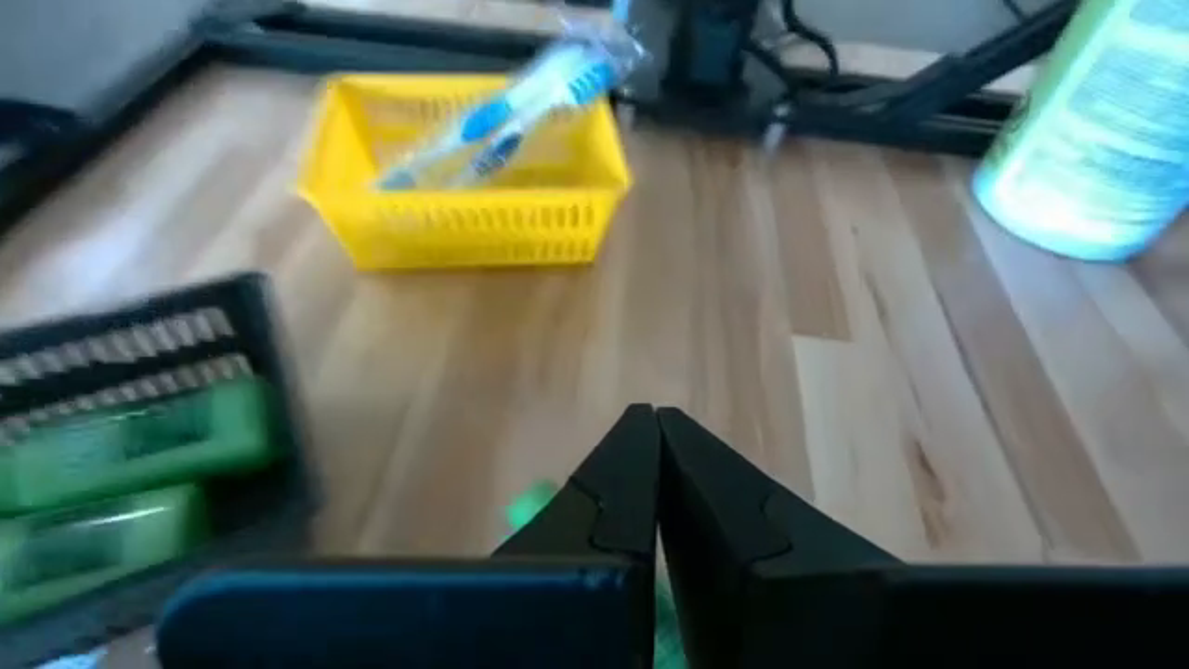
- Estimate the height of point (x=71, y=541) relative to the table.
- 2.6 cm
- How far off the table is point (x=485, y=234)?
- 2.9 cm
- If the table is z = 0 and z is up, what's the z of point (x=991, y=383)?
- 0.0 cm
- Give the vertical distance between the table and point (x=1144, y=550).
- 0.0 cm
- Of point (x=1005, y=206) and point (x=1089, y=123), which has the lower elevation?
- point (x=1005, y=206)
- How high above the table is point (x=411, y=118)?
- 3.9 cm
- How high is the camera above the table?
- 22.6 cm
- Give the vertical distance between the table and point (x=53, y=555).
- 2.6 cm
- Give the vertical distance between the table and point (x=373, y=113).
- 4.2 cm
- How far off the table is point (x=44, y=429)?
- 2.6 cm
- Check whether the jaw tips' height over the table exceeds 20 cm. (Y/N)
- N
